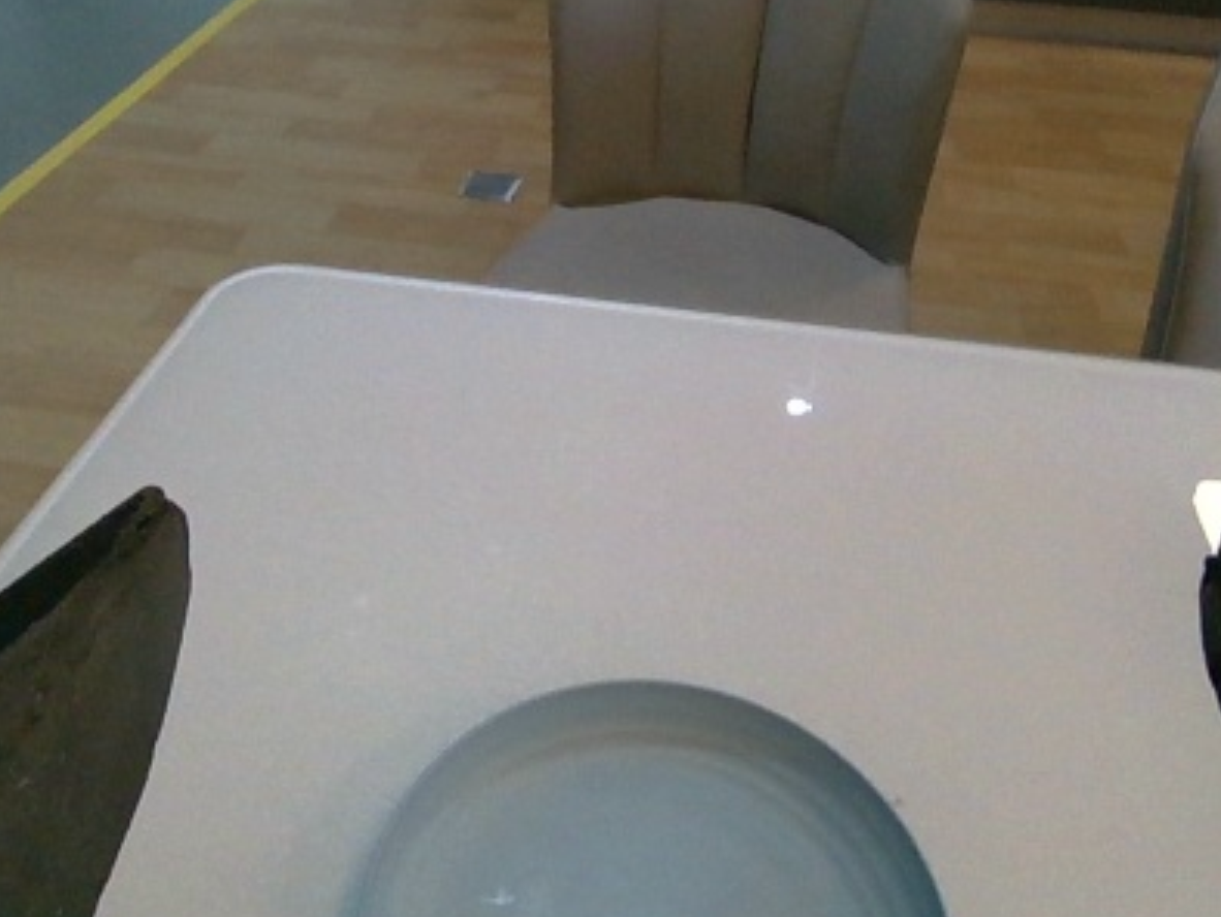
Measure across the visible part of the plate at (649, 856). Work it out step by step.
Physical span ~ 19.7 cm
Opposite edges: (373, 845), (912, 845)
Span in pixels = 912 - 373 = 539 px
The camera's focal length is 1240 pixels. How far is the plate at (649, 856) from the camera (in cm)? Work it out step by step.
Depth = focal length * physical span / span in pixels = 1240 * 19.7 / 539 = 45.3 cm
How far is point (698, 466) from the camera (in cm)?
66.9
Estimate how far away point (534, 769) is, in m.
0.49
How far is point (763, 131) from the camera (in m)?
1.22
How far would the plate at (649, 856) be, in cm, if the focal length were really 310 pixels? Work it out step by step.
Depth = focal length * physical span / span in pixels = 310 * 19.7 / 539 = 11.3 cm
